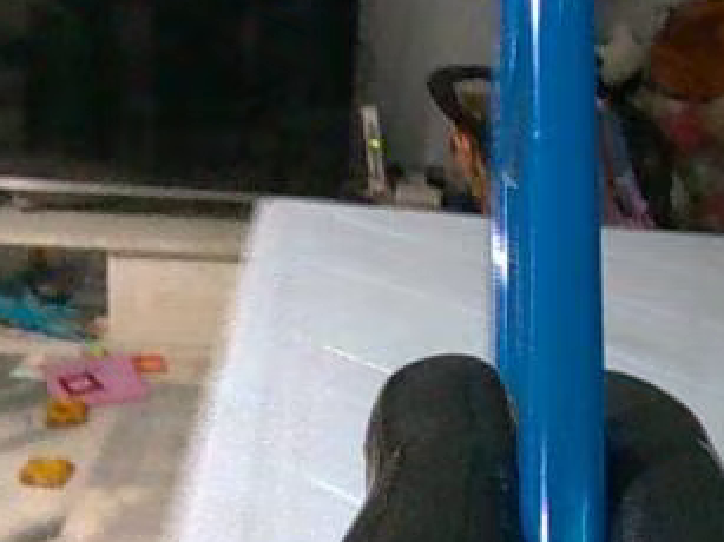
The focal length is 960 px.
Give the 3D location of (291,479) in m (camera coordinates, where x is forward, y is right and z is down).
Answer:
(0.408, -0.030, 0.089)

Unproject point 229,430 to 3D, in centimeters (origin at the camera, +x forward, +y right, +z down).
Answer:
(44.8, -6.0, 7.4)

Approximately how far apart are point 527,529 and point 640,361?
517 mm

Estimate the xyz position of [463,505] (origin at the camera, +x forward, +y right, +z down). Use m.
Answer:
(0.069, 0.007, 0.017)

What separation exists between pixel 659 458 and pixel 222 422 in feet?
1.30

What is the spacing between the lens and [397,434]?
81 mm

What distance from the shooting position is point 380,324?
1.954ft

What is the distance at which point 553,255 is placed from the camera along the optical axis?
3.17 inches

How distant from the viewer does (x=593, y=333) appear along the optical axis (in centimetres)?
7.8

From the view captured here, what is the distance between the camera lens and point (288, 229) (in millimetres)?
780

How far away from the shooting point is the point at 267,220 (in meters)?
0.80

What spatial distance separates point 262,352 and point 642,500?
1.573ft

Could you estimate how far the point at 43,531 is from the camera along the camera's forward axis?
5.114ft

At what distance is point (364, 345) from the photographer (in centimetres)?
55.9

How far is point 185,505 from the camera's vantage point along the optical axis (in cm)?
38.8
